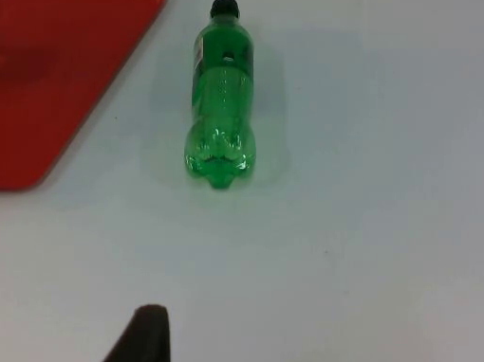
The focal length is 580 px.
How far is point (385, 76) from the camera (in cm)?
59.1
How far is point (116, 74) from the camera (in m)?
0.61
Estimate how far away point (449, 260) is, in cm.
44.7
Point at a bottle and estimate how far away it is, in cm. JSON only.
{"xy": [219, 146], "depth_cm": 47.4}
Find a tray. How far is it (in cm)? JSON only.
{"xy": [67, 10], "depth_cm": 69.1}
